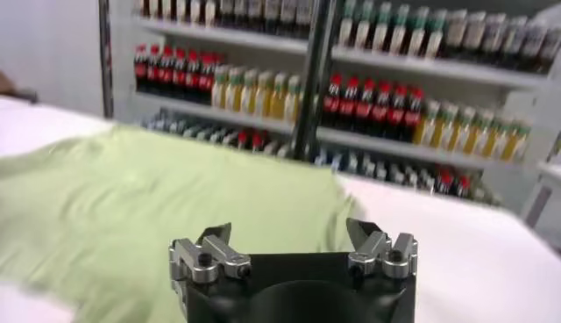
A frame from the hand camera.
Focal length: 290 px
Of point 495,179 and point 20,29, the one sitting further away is point 20,29.
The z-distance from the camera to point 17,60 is 2.31 meters.
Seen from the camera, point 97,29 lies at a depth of 2.07 meters.
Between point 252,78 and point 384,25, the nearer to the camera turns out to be point 384,25.
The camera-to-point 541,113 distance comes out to 1.17 meters.
